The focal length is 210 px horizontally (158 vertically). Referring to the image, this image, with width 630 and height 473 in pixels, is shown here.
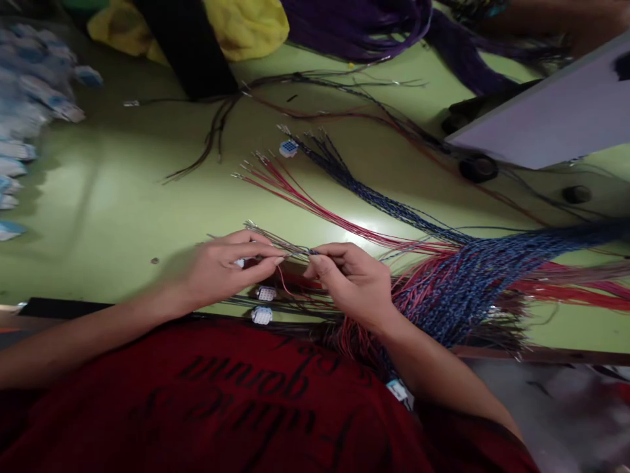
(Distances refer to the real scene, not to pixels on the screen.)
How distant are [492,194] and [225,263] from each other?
0.542 m

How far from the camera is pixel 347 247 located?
8.18 inches

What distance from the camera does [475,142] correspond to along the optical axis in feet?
1.388

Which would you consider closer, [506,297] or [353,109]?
[353,109]

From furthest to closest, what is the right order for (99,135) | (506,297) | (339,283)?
1. (506,297)
2. (99,135)
3. (339,283)

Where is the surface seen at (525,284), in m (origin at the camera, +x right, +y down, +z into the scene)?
(0.380, 0.116, 0.434)

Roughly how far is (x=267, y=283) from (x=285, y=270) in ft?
0.120

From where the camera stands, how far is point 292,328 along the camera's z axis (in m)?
0.276

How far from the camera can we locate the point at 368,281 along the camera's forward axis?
0.203 metres

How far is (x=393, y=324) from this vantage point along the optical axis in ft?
0.713

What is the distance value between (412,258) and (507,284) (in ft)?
0.588

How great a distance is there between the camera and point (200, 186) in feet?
0.875

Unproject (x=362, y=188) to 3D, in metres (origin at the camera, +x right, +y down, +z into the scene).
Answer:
(0.074, -0.100, 0.343)

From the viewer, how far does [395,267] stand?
34.7 cm

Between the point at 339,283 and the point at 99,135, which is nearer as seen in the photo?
the point at 339,283

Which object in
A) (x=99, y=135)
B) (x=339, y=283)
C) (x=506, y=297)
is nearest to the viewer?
(x=339, y=283)

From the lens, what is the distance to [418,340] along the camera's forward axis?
23.7 centimetres

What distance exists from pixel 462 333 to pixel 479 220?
306 mm

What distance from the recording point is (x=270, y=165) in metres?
0.305

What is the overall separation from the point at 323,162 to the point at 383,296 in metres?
0.262

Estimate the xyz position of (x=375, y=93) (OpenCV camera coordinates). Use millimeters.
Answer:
(119, -380, 433)

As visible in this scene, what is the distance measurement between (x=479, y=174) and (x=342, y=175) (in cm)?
27.7
